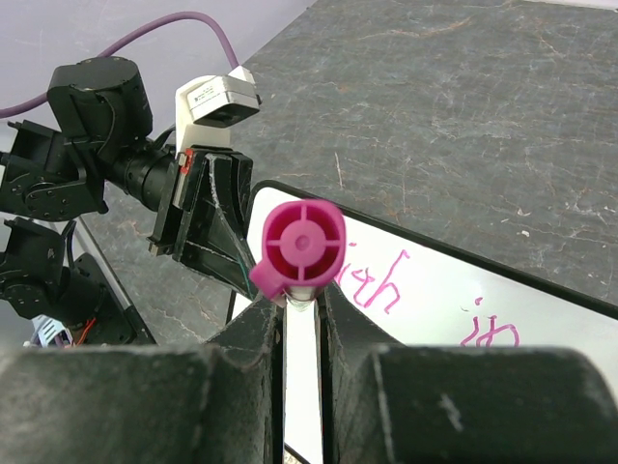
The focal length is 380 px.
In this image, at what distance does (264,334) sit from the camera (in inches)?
3.37

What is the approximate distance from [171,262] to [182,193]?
24.4 centimetres

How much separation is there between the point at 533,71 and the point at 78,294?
2.100 feet

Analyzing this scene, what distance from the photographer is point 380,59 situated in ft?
1.962

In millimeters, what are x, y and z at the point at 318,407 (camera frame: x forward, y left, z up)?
(298, -9, -139)

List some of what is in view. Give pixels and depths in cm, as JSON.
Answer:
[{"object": "pink marker", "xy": [300, 246], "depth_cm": 7.6}]

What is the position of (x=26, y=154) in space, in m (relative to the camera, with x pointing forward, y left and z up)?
(0.322, 0.242, 0.067)

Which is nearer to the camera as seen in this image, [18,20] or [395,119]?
[395,119]

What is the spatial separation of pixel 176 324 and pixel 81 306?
0.128 meters

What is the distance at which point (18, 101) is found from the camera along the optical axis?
0.594m

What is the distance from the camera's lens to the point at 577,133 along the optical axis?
0.406 metres

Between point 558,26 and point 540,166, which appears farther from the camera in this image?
point 558,26

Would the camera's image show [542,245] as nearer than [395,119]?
Yes

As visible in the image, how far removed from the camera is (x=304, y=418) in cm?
30.6

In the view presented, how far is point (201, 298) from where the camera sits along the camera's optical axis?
463 mm

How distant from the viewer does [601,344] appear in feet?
0.600

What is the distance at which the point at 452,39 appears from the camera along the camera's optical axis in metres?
0.564

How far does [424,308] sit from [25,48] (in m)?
0.686
